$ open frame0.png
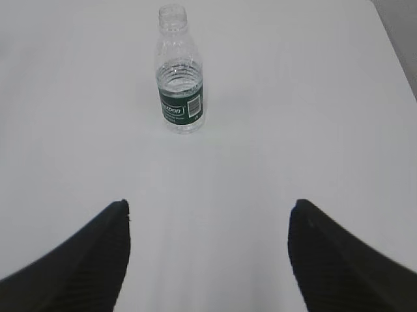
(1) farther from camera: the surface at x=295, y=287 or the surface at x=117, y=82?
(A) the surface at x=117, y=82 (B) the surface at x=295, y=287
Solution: (A)
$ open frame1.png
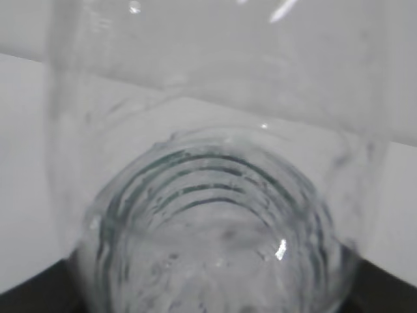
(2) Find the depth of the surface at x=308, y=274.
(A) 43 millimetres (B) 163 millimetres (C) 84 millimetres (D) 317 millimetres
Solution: (C)
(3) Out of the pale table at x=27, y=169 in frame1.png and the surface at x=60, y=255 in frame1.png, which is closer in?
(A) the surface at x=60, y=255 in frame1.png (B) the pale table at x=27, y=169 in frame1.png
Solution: (A)
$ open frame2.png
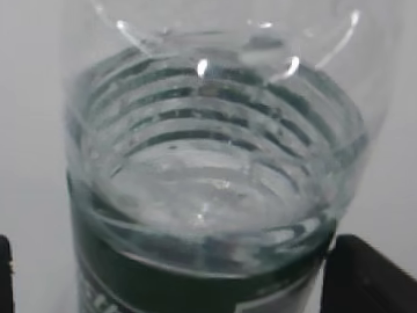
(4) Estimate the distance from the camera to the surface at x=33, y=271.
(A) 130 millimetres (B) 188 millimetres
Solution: (B)
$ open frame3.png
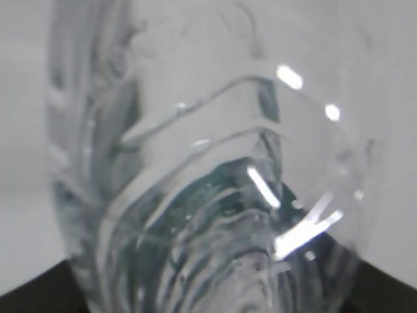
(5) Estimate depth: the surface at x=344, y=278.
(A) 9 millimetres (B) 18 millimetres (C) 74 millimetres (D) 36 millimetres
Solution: (C)
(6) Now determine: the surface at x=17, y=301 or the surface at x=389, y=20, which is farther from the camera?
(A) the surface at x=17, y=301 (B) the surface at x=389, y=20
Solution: (B)
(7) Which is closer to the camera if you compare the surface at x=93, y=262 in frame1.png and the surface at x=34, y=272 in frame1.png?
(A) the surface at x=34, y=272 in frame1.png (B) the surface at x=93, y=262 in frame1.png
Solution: (B)
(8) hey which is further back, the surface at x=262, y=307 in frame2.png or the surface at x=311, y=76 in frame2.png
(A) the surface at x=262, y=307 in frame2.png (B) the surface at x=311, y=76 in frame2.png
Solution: (B)
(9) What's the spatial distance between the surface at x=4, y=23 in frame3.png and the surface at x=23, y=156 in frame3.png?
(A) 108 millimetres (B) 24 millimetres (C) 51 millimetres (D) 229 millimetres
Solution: (A)
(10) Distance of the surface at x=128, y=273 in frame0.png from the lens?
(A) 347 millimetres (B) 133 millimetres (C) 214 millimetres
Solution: (A)
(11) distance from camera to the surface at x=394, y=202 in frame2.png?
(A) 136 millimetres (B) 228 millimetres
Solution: (B)
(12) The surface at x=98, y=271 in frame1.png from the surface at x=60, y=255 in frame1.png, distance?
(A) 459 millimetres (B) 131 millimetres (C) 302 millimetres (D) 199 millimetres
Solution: (D)
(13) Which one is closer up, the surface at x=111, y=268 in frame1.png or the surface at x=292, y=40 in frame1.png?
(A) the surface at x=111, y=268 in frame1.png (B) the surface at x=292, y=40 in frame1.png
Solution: (A)
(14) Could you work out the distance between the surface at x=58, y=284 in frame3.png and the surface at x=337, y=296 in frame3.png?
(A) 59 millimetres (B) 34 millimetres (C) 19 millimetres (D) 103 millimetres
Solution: (A)
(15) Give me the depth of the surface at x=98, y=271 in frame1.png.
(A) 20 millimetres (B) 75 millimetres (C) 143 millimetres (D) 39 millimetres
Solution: (B)
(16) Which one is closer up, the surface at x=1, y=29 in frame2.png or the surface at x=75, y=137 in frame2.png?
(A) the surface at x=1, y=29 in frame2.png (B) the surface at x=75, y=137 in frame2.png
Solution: (B)
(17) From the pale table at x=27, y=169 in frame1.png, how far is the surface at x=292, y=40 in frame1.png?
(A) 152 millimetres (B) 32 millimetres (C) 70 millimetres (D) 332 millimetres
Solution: (D)
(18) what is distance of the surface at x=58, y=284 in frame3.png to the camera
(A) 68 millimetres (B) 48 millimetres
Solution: (A)
